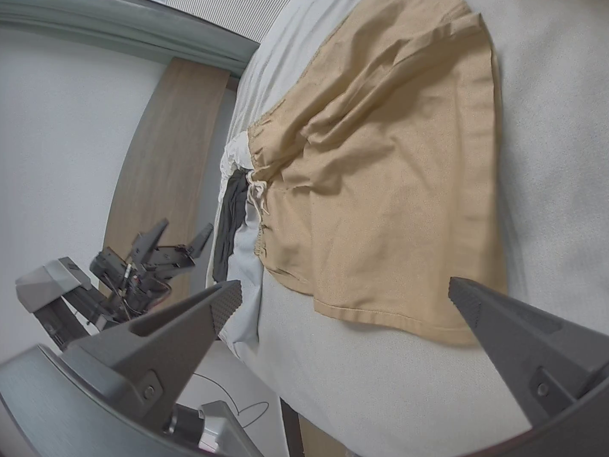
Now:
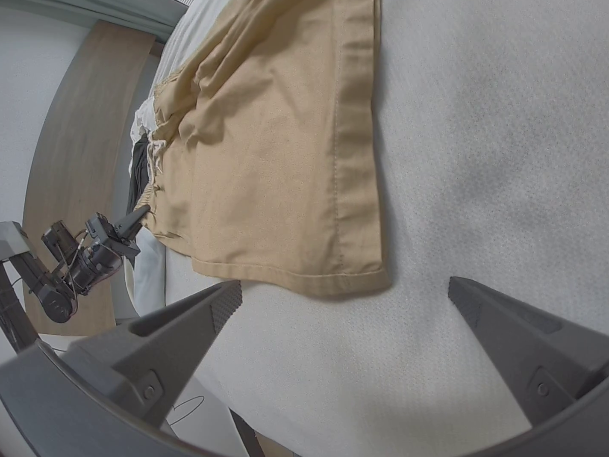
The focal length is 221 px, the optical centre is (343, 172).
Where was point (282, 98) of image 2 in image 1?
[408, 167]
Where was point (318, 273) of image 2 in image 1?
[452, 327]
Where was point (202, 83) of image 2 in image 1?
[313, 138]
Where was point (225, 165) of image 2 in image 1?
[347, 219]
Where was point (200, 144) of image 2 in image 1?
[313, 194]
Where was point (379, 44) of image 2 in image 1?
[501, 131]
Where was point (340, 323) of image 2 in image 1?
[465, 361]
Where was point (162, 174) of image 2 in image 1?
[268, 215]
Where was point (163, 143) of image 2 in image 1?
[264, 184]
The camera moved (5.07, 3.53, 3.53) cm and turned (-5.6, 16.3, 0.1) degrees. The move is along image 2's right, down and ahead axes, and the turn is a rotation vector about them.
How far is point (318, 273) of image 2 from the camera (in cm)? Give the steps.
In image 1: (452, 327)
Lens distortion: too large to triangulate
Estimated depth ≈ 10.8 cm
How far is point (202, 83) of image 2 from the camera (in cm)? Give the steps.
In image 1: (313, 138)
Lens distortion: too large to triangulate
Estimated depth ≈ 23.2 cm
